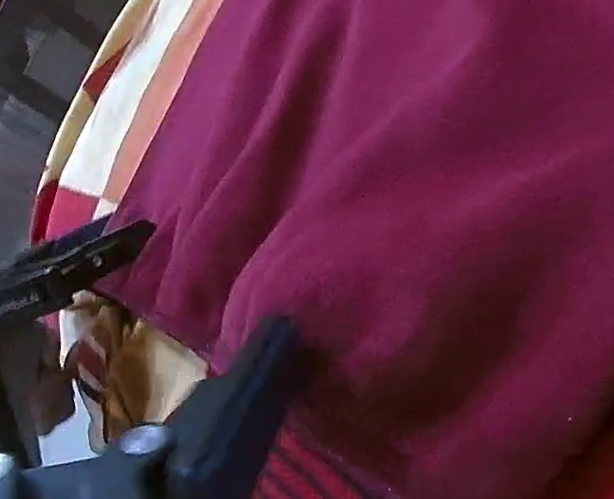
Prompt: Can you see whether the point at <455, 343> or the point at <217, 455> is farther from the camera?
Response: point at <455, 343>

Prompt: What's the range from the camera to the point at <365, 304>? [m] Digits only.
Response: 0.122

Prompt: Now find how far the point at <365, 304> is from the point at <588, 358>. [m] Digits only.
Response: 0.047

Prompt: Tell which is farther away: the point at <27, 281> or the point at <588, 358>.
Response: point at <27, 281>

Prompt: Looking at this photo, what's the depth of the point at <382, 360>? [m] Digits only.
Response: 0.117

Prompt: Work out how far the point at <260, 424> is from the camera's viewpoint. [m] Digits only.
Response: 0.101

